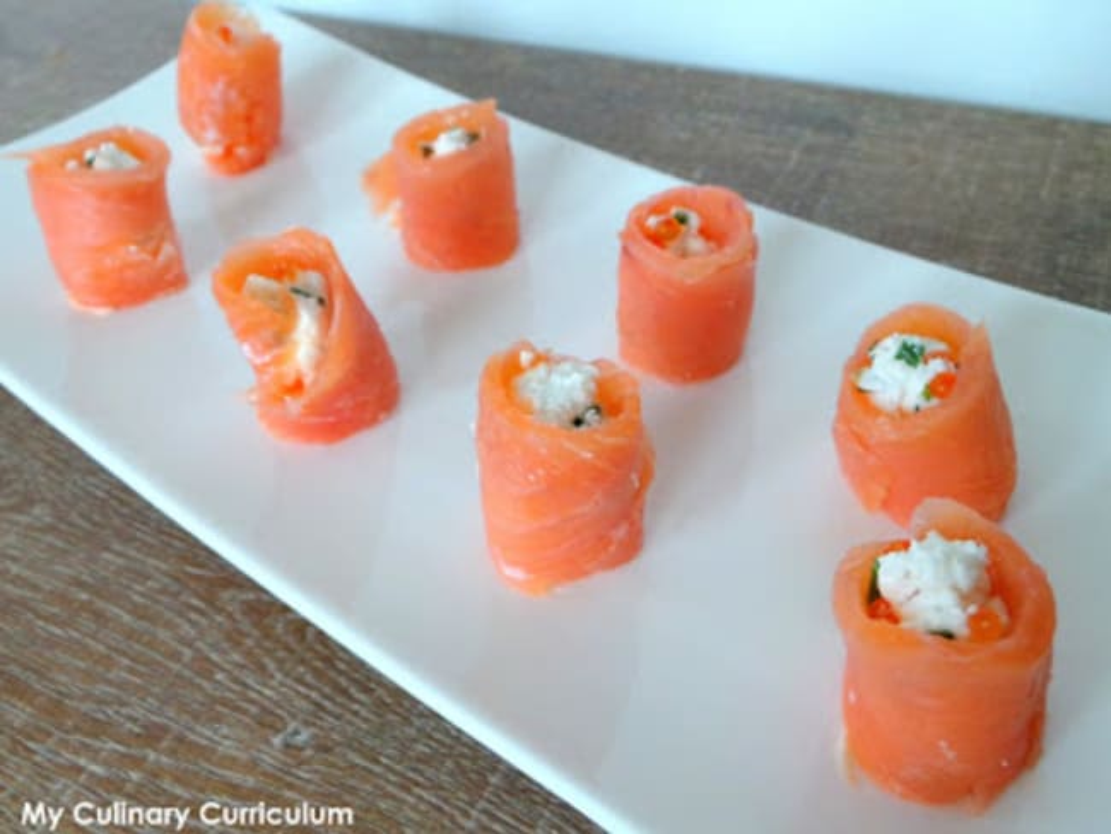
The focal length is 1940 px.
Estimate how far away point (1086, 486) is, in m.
0.32
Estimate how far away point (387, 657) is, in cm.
29.7
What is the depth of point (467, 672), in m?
0.29
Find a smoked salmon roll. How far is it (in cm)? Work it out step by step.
Location: (946, 657)
Edge pixels: (946, 499), (946, 804)
Apparent size = 804 - 499 = 305 px
Physical size ≈ 4.2 cm
Depth = focal length · physical size / apparent size = 1940 · 4.2 / 305 = 26.7 cm
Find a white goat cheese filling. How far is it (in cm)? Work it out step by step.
Location: (937, 583)
Edge pixels: (877, 576), (1002, 602)
Apparent size = √((1002 - 877)² + (602 - 576)²) = 128 px
Physical size ≈ 1.8 cm
Depth = focal length · physical size / apparent size = 1940 · 1.8 / 128 = 27.3 cm
